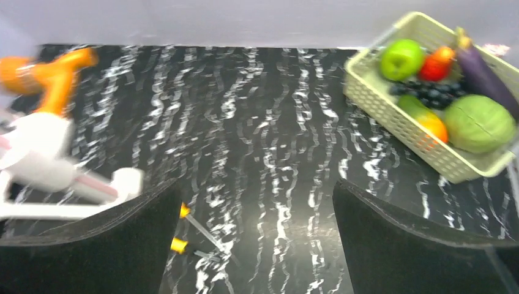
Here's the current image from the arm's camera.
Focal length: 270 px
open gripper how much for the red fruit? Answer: 5.0cm, roughly.
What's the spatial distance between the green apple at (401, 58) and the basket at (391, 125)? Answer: My estimate is 13.1cm.
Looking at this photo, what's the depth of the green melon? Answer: The depth is 42.4cm.
